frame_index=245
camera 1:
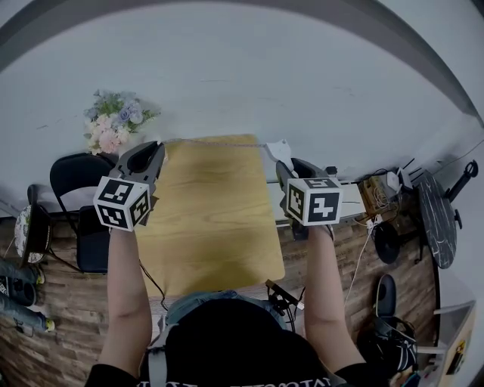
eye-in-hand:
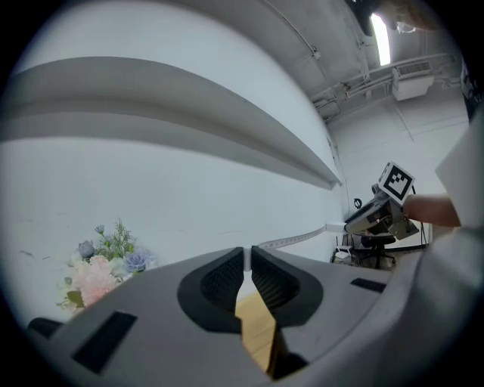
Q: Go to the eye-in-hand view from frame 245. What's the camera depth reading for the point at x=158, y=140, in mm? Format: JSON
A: {"answer_mm": 289}
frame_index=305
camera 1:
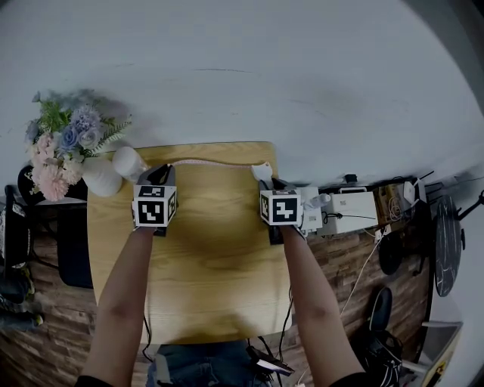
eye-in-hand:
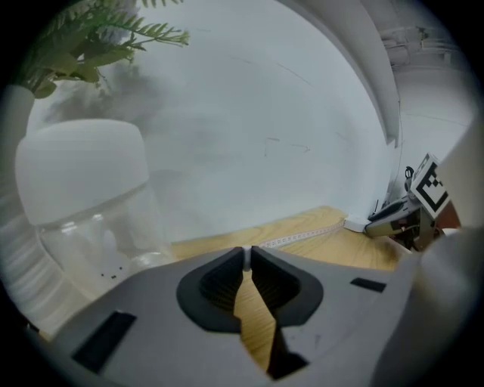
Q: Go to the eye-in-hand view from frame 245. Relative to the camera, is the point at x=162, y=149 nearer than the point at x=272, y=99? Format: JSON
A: {"answer": true}
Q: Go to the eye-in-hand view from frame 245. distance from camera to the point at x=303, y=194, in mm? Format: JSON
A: {"answer_mm": 876}
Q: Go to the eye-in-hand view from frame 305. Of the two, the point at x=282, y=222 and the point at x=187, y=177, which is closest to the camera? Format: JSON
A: {"answer": "point at x=187, y=177"}
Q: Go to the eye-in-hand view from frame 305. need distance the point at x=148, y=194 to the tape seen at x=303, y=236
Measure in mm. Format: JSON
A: {"answer_mm": 242}
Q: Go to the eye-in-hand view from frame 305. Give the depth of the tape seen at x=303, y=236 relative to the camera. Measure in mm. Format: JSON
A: {"answer_mm": 175}
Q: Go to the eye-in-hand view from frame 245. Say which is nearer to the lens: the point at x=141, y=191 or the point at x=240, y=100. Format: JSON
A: {"answer": "point at x=141, y=191"}
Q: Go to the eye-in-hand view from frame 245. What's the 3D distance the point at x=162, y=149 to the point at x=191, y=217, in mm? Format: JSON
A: {"answer_mm": 233}
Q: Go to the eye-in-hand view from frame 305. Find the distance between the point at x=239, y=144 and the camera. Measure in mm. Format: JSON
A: {"answer_mm": 150}
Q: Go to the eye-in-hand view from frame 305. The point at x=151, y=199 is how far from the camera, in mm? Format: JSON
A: {"answer_mm": 125}
